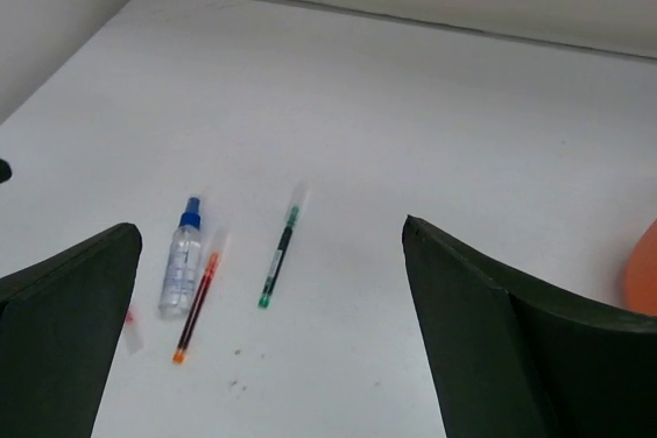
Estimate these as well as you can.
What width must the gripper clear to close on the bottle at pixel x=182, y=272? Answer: I'd say 32 mm.
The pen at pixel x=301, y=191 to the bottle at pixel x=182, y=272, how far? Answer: Roughly 155 mm.
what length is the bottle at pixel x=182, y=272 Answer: My estimate is 132 mm.
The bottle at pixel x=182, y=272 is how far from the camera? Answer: It's about 463 mm away.
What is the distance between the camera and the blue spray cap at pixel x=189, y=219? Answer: Approximately 500 mm.
